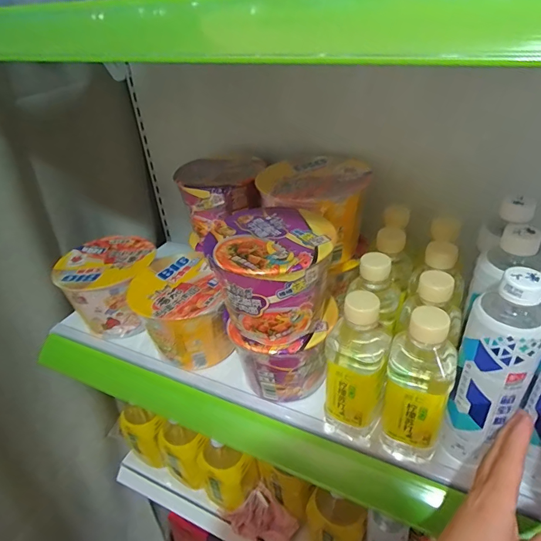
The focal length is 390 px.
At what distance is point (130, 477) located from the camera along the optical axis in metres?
0.851

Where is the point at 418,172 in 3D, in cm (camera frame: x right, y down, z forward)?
(33.7, -22.2, 89.2)

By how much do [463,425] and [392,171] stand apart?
64.1cm

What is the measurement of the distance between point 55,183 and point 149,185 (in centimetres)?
17.8

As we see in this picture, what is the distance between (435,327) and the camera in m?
0.335

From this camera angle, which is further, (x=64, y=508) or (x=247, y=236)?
(x=64, y=508)

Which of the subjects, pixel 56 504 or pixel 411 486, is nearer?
pixel 411 486

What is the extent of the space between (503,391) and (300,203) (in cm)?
27.2

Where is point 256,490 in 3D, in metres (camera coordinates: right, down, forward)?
(-0.026, 0.416, 0.741)

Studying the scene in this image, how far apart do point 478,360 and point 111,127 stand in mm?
661

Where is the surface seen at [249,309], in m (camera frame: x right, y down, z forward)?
(-0.021, 0.039, 0.388)

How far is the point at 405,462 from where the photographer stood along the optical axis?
16.16 inches

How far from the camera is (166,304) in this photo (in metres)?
0.488

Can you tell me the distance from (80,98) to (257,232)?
0.433 m

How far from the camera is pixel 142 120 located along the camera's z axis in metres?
0.718

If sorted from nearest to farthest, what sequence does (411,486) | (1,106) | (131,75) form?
1. (411,486)
2. (1,106)
3. (131,75)

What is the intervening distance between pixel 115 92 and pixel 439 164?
68.0cm

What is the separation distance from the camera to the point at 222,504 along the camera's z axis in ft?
2.455

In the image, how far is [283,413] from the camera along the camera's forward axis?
0.465m

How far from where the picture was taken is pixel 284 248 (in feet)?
1.254

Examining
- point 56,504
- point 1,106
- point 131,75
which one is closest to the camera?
point 1,106

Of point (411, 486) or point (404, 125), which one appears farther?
point (404, 125)

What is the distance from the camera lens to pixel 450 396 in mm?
377
